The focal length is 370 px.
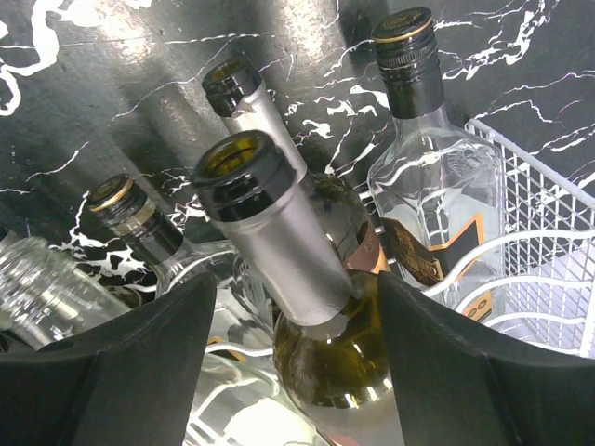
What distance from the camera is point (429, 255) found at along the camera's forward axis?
232 millimetres

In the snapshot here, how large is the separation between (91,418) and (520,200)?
35.3cm

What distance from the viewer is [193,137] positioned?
0.244 metres

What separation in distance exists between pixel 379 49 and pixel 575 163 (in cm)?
24.4

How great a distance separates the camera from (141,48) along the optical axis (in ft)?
0.674

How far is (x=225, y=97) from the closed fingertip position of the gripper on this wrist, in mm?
90

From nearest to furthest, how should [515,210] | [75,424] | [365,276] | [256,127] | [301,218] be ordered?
[75,424], [301,218], [365,276], [256,127], [515,210]

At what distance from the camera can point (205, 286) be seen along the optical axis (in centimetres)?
12.8

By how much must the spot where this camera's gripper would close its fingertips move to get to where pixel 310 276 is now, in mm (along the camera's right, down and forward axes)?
(6, -4, -32)

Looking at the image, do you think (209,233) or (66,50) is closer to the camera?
(66,50)

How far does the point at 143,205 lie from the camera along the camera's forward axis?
0.685 feet

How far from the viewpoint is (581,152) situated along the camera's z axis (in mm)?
305

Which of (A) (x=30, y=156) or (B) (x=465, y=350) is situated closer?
(B) (x=465, y=350)

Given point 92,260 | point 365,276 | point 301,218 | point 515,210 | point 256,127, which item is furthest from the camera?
point 515,210

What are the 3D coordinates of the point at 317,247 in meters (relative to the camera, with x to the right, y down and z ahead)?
(0.006, 0.007, 0.116)

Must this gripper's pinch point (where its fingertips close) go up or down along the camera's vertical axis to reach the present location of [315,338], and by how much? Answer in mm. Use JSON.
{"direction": "down", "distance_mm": 25}

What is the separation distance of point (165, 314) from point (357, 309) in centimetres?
7.5

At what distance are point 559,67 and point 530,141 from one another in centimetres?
5.7

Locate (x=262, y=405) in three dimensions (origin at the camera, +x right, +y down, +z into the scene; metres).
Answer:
(-0.023, 0.115, 0.232)

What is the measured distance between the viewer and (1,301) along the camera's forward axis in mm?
124

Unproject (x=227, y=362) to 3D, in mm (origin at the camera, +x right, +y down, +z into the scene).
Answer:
(-40, 77, 205)

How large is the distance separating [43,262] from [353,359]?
123 millimetres

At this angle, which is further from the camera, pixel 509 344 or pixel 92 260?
pixel 92 260

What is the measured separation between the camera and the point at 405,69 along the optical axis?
0.575ft

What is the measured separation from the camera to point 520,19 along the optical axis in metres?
0.228

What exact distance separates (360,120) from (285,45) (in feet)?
0.236

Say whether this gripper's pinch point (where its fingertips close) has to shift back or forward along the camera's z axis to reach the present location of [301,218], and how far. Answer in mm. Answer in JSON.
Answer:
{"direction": "back", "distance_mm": 42}
